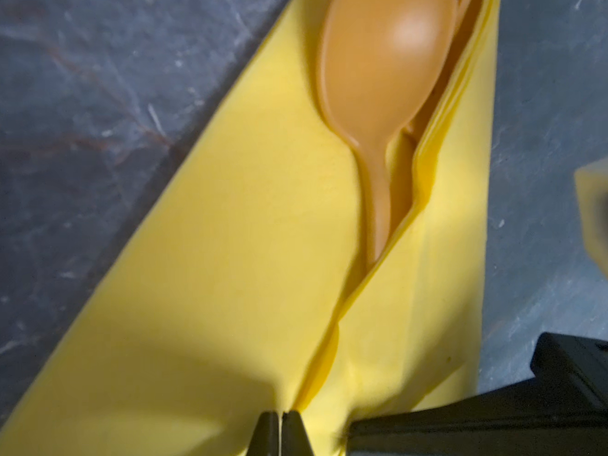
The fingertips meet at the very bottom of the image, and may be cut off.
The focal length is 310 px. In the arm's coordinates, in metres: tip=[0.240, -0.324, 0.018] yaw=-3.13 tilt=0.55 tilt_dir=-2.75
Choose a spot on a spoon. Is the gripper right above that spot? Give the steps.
Spoon: pixel (387, 30)
Going straight down, the gripper lands at: (267, 421)
Error right in the picture ~ 0.031 m
Error up in the picture ~ 0.105 m
Picture right, in the arm's axes = (cos(yaw), sin(yaw)) = (cos(-3.13), sin(-3.13)) = (-1.000, -0.012)
Picture up, in the arm's axes = (-sin(yaw), cos(yaw)) = (0.012, -1.000)
Move = error right * picture right + error up * picture up = 0.031 * (-1.000, -0.012) + 0.105 * (0.012, -1.000) = (-0.030, -0.105) m
Target = tip + move = (0.240, -0.324) + (-0.030, -0.105) = (0.210, -0.429) m
Length of the move = sqrt((-0.030)**2 + (-0.105)**2) = 0.109 m
Lined up (within 0.02 m)? 0.109 >= 0.02, so no
